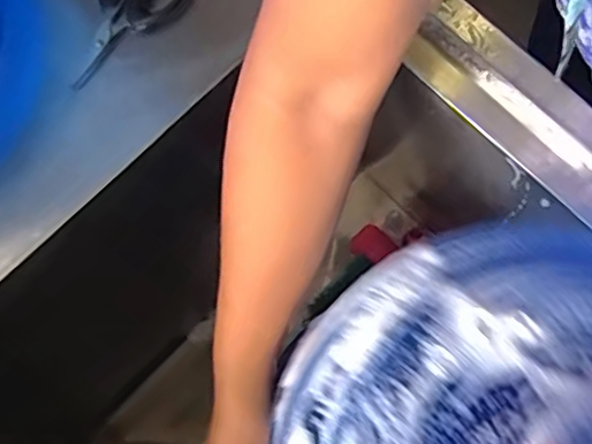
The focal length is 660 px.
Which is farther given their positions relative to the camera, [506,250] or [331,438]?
[506,250]

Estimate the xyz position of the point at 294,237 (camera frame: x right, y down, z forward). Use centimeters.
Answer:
(0.1, 1.1, 42.0)

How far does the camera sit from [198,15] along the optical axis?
1.580ft

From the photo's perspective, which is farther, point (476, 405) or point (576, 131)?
point (576, 131)

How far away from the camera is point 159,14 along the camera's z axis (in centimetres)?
48.3

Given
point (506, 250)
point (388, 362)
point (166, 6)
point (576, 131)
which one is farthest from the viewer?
point (166, 6)

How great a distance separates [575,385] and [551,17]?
0.423 metres

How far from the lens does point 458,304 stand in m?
0.291

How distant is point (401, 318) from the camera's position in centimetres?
30.2

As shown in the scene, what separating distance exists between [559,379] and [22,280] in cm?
34.9

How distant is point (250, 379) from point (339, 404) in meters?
0.175

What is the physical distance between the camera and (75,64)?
18.70 inches

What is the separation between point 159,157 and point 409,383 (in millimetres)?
264

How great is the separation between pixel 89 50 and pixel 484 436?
36.5cm

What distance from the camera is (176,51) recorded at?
474 mm

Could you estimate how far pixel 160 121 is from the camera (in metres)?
0.459

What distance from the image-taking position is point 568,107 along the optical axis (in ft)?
1.361

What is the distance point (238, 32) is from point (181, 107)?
2.52 inches

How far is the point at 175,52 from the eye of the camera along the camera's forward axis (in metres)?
0.473

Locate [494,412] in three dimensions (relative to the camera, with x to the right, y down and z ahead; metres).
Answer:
(0.086, 0.083, 0.271)

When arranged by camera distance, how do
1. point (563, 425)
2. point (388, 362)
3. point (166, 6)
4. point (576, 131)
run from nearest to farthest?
point (563, 425) < point (388, 362) < point (576, 131) < point (166, 6)

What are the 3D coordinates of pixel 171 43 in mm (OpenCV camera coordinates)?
(-81, -119, 479)

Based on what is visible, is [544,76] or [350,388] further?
[544,76]
